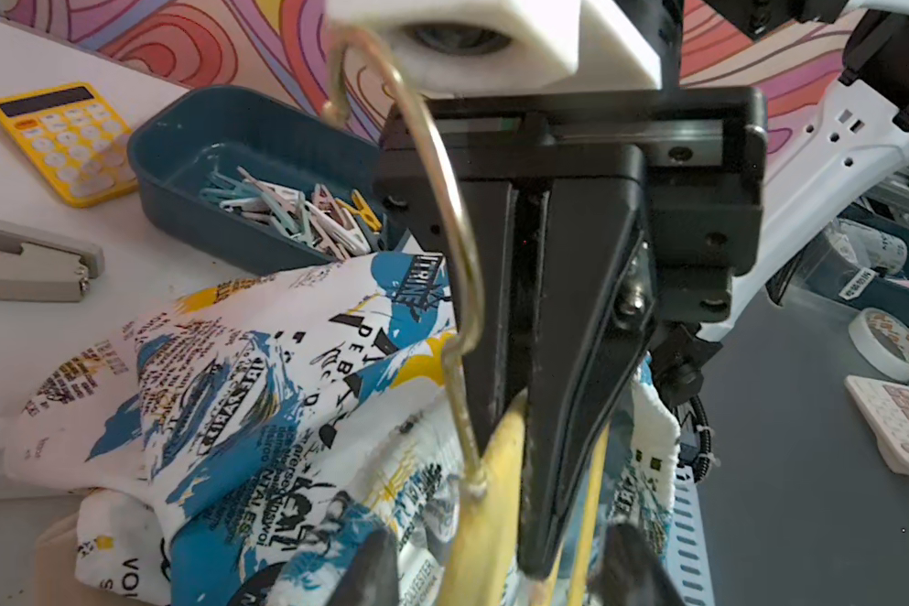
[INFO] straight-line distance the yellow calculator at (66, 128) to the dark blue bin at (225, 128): 0.136 m
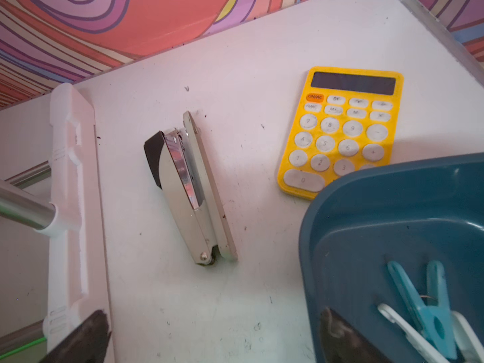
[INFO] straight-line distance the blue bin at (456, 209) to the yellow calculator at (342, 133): 0.098 m
